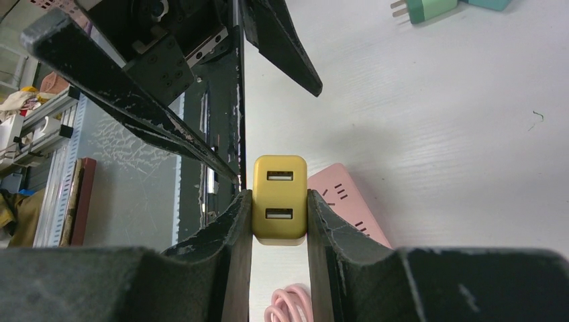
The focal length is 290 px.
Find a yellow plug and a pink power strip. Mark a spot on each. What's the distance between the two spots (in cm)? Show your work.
Yellow plug: at (279, 219), depth ≈ 13.0 cm
Pink power strip: at (331, 181), depth ≈ 28.9 cm
Gap in the image plane ≈ 5.0 cm
Depth gap = 28.9 - 13.0 = 15.9 cm
Straight-line distance = √(gap in the image plane² + depth gap²) = √(5.0² + 15.9²) = 16.7 cm
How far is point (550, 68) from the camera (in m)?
0.245
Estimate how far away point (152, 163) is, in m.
0.491
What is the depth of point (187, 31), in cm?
20.0
